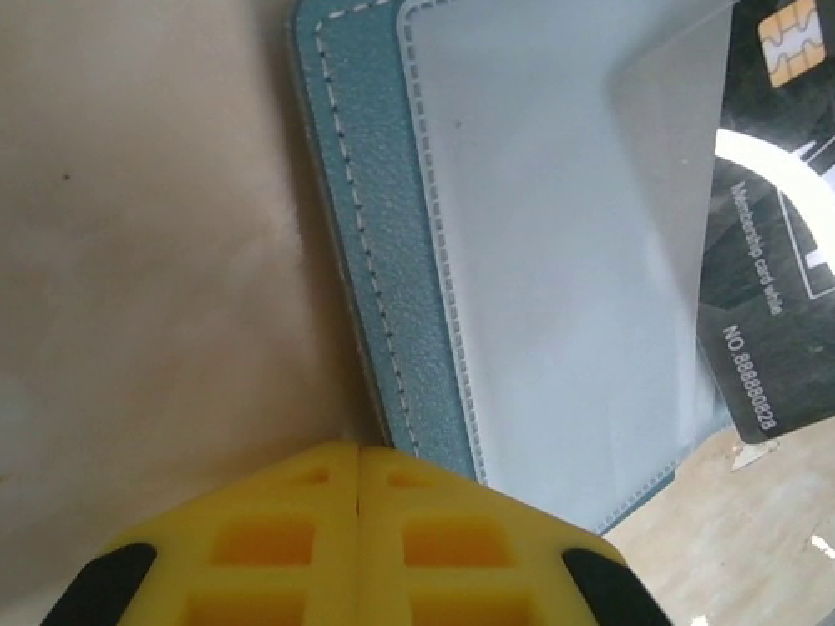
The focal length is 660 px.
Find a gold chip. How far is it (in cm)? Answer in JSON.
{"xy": [790, 35], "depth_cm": 9.5}
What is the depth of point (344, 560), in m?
0.06
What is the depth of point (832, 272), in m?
0.11
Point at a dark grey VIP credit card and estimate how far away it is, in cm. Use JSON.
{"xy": [797, 353], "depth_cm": 11.9}
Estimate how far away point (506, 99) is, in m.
0.08
